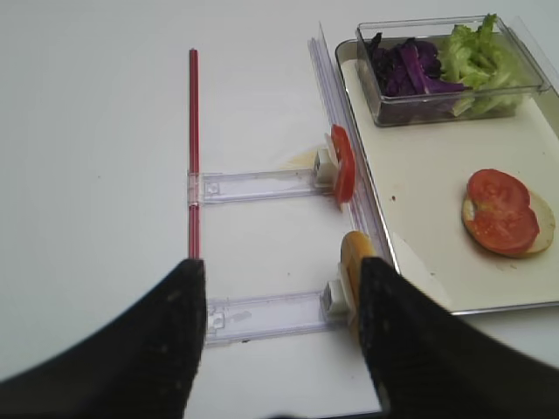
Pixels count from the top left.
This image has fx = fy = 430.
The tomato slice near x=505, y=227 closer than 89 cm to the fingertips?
Yes
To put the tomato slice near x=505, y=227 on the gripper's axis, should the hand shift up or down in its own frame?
Down
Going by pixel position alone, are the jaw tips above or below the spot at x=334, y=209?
Below
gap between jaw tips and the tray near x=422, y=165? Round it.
Approx. 39 cm
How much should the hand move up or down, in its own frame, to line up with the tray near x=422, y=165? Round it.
Down: 8 cm
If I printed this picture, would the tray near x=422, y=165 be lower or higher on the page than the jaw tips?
Higher
